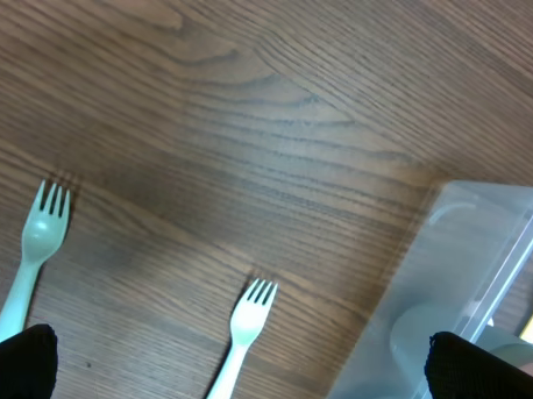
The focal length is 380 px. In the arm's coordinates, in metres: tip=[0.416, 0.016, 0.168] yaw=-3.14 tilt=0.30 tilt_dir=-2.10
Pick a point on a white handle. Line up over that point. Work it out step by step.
White handle: pixel (12, 319)
Going straight down, the gripper lands at: (204, 209)
Error right in the image ≈ -0.131 m
Error up in the image ≈ -0.072 m
Image right, in the arm's axes = (cos(yaw), sin(yaw)) = (cos(-3.14), sin(-3.14)) = (-1.000, -0.002)
Image up, in the arm's axes = (-sin(yaw), cos(yaw)) = (0.002, -1.000)
Move = error right × image right + error up × image up = -0.131 × (-1.000, -0.002) + (-0.072) × (0.002, -1.000) = (0.131, 0.072) m
Goal = tip + move = (0.416, 0.016) + (0.131, 0.072) = (0.547, 0.088) m
Distance to move = √(0.131² + 0.072²) = 0.149 m
Lined up to begin with (within 0.02 m)? 0.149 ≥ 0.02, so no
